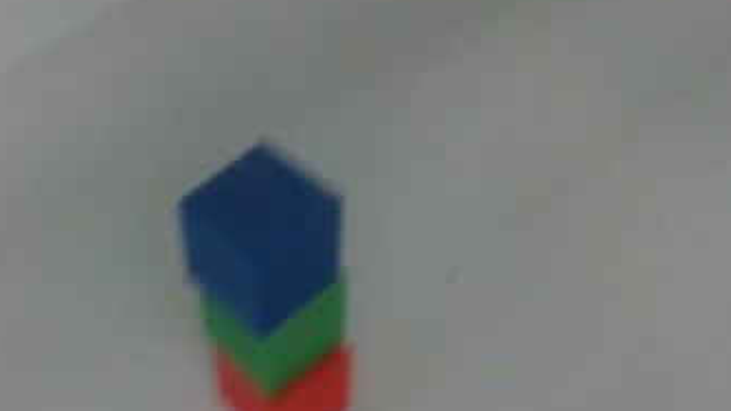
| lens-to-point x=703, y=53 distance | 0.686 metres |
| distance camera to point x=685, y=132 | 0.638 metres |
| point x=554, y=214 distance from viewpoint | 0.595 metres |
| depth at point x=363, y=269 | 0.569 metres |
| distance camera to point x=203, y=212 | 0.402 metres |
